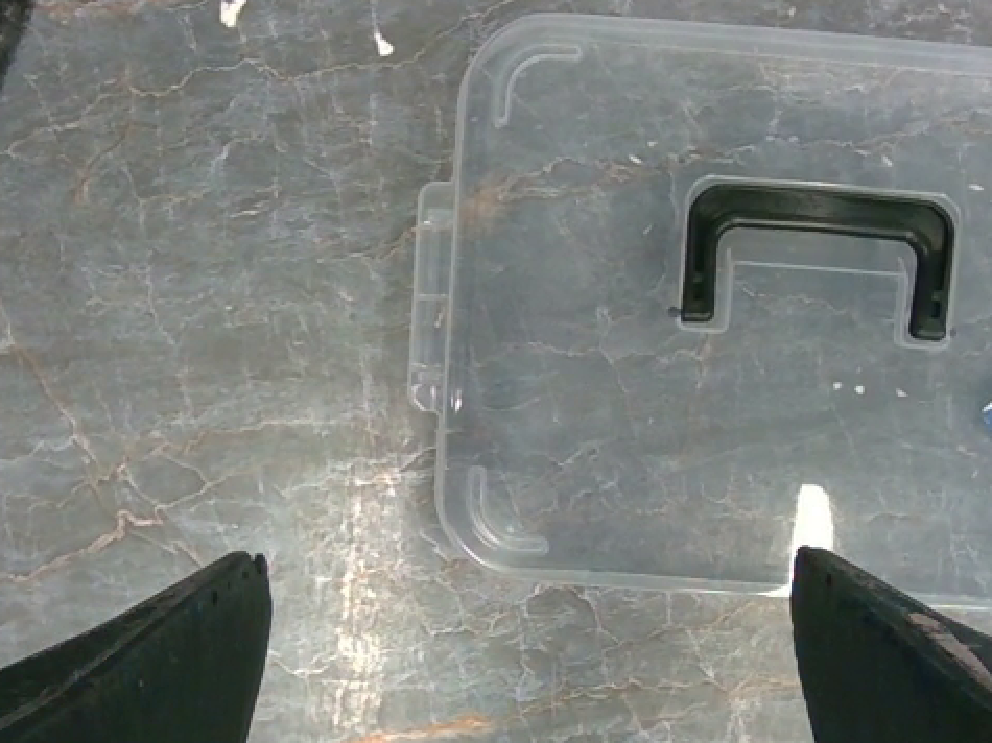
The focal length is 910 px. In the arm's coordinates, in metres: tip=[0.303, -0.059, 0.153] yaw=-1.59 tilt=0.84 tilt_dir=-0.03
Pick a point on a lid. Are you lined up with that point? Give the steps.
Lid: at (786, 236)
Going straight down, the gripper lands at: (525, 497)
Offset right in the picture ~ 0.078 m
Offset up in the picture ~ 0.078 m
Picture right, in the arm's axes = (cos(yaw), sin(yaw)) = (cos(-1.59), sin(-1.59)) = (-0.019, -1.000)
Picture up, in the arm's axes = (-sin(yaw), cos(yaw)) = (1.000, -0.019)
Move = offset right * picture right + offset up * picture up = 0.078 * (-0.019, -1.000) + 0.078 * (1.000, -0.019) = (0.077, -0.079) m
New position = tip + move = (0.303, -0.059) + (0.077, -0.079) = (0.380, -0.138) m
Length of the move = sqrt(0.077**2 + (-0.079)**2) = 0.110 m
Lined up (within 0.02 m)? 0.110 >= 0.02, so no
